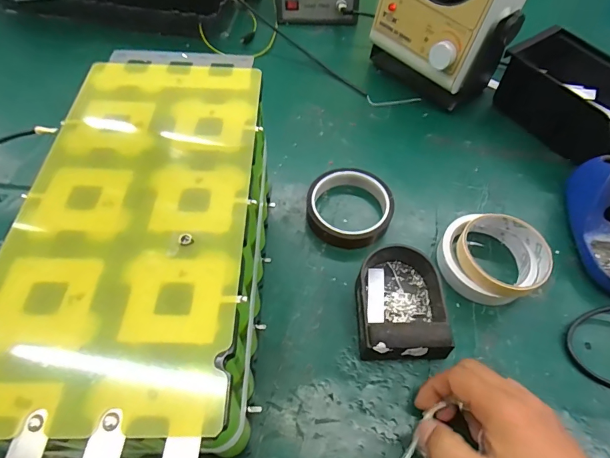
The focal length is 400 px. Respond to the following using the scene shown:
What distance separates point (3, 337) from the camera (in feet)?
0.69

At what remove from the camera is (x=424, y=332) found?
0.33 metres

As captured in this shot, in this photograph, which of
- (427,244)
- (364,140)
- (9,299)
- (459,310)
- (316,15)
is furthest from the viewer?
(316,15)

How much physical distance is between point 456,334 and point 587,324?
0.13 metres

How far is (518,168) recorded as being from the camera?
469mm

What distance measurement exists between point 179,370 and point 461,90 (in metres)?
0.47

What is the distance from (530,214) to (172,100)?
384mm

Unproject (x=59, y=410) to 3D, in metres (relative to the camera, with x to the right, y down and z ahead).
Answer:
(-0.116, 0.086, 0.193)

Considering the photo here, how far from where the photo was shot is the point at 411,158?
484 mm

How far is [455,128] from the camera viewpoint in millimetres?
503

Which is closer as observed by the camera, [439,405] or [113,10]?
[439,405]

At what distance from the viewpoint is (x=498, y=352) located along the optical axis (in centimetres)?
35.0

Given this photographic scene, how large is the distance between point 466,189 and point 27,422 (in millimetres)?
435

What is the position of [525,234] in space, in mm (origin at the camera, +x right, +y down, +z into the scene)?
(222, 6, 389)

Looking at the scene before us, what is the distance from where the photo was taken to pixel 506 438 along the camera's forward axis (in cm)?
24.6

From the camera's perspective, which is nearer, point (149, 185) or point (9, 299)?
point (9, 299)

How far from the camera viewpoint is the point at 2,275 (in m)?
0.23

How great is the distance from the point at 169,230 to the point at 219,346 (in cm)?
8.2

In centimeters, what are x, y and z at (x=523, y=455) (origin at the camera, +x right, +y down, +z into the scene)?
(13.6, 14.0, 24.0)

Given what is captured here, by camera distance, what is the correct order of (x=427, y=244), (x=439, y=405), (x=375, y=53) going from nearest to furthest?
1. (x=439, y=405)
2. (x=427, y=244)
3. (x=375, y=53)

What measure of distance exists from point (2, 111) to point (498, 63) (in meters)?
0.68

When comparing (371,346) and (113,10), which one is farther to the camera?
(113,10)

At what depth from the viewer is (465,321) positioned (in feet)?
1.20
